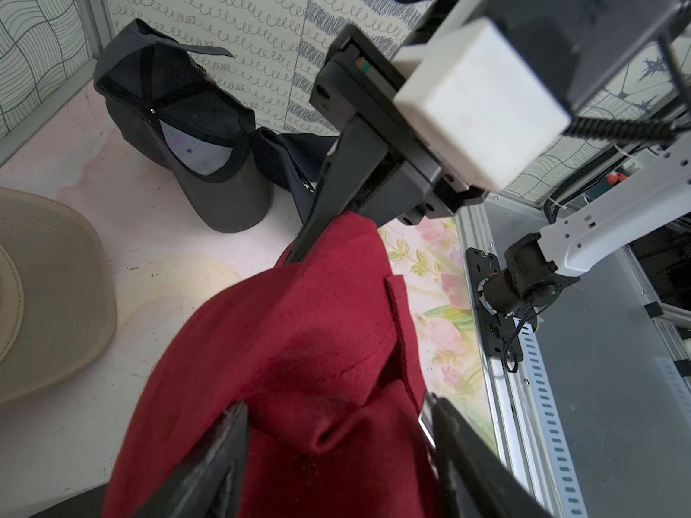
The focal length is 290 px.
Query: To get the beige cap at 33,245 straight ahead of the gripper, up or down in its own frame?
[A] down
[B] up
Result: [A]
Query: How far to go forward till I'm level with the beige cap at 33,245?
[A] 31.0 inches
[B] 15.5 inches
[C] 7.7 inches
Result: [C]
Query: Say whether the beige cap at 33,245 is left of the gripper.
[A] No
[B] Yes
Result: [B]
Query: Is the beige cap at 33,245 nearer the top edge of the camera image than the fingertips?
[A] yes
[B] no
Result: [A]
